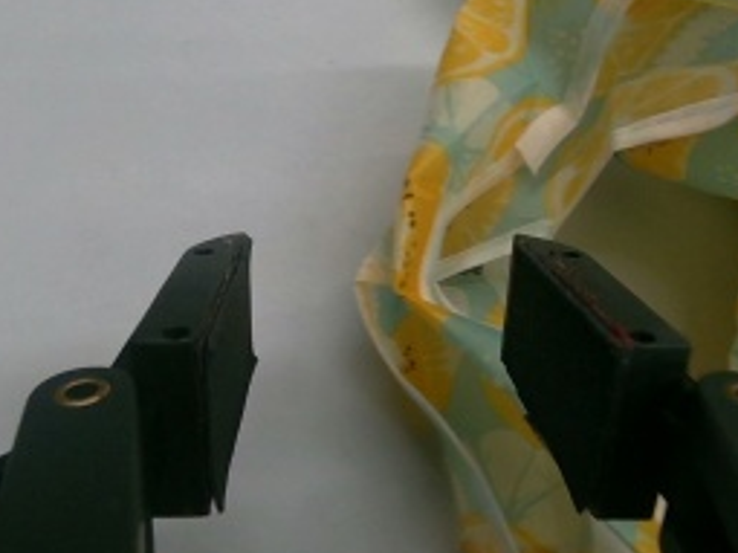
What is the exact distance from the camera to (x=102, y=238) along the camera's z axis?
16.3 cm

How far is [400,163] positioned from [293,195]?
40mm

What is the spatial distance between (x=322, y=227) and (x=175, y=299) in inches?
4.14

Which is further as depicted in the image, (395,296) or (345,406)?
(345,406)

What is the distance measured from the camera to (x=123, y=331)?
149 millimetres

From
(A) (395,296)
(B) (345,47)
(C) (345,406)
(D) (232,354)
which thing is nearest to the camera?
(D) (232,354)

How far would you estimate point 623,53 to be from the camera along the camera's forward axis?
160 mm

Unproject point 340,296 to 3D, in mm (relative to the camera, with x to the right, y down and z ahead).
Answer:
(-8, 5, 170)

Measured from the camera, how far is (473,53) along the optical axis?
6.07 inches

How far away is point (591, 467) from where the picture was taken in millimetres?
79

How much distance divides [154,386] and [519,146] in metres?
0.112

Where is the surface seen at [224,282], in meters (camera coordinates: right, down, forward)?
(-0.020, 0.001, 0.087)

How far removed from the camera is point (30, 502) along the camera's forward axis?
5.2 cm

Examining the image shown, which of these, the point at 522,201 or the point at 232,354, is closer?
the point at 232,354

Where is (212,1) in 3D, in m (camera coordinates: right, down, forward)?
(-0.062, -0.108, 0.238)

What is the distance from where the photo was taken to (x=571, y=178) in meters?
0.155

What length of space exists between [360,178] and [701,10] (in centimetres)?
10.0

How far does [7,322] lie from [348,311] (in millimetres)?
84

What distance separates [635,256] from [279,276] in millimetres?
117

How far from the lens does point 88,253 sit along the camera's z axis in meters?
0.159

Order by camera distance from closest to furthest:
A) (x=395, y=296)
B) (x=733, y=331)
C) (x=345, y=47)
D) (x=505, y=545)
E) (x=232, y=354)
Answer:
(x=232, y=354) → (x=505, y=545) → (x=395, y=296) → (x=733, y=331) → (x=345, y=47)

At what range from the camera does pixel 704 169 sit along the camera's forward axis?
168 mm

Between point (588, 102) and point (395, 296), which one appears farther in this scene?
point (588, 102)
